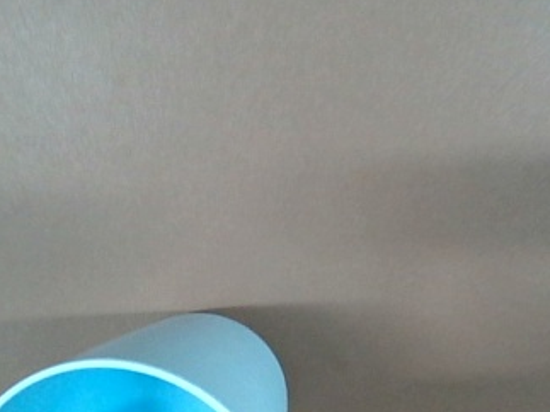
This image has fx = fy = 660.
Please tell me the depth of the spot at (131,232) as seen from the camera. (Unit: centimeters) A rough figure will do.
23
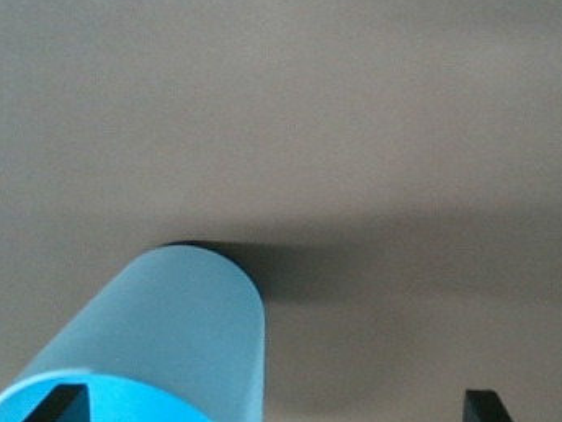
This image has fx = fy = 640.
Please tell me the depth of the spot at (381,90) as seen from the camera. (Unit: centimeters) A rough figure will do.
20
